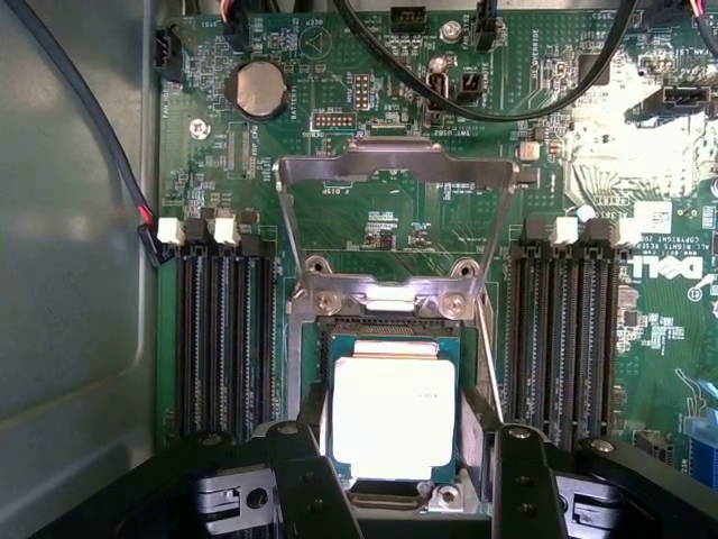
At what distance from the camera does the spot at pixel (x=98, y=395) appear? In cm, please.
14.3 cm.
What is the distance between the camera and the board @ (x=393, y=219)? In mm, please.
165 mm.
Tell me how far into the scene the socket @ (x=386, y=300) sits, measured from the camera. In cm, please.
16.0 cm.
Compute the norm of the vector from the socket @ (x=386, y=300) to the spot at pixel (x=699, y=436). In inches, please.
4.7 in.
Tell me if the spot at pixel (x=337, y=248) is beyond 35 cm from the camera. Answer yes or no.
No.
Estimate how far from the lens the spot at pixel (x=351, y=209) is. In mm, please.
166 mm.
